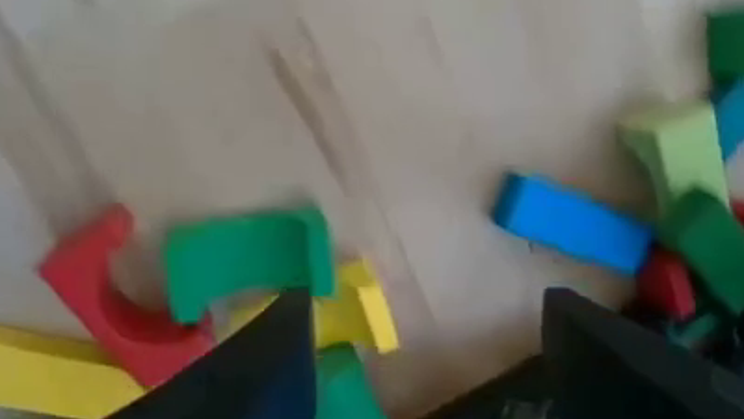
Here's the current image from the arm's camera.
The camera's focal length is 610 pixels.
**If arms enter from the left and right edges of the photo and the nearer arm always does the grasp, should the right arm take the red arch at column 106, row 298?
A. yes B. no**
B

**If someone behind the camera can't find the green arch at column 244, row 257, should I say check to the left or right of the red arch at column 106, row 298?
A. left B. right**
B

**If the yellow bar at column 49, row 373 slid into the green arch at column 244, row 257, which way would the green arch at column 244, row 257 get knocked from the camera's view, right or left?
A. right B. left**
A

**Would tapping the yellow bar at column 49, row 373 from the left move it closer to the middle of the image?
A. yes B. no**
A

